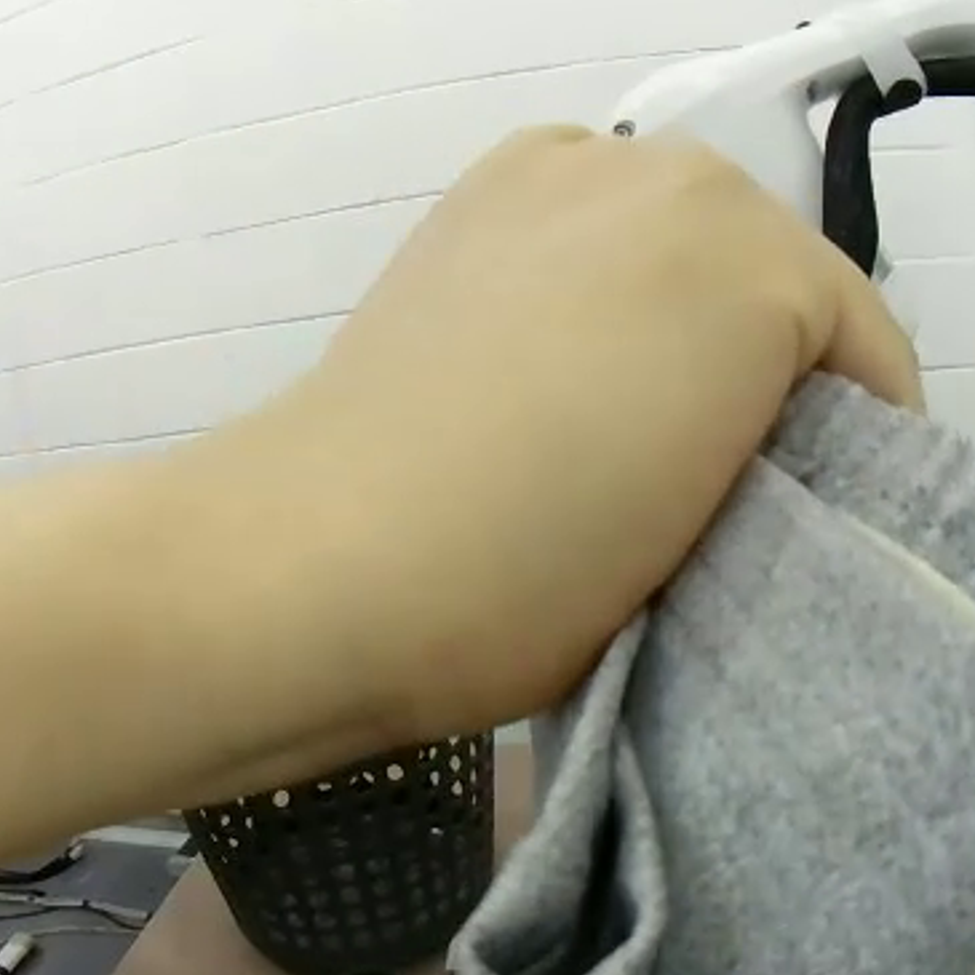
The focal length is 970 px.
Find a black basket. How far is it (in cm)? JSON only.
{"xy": [351, 874], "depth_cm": 56.9}
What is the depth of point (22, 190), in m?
1.73
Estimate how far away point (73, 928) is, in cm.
185.4
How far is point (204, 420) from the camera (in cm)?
179.9
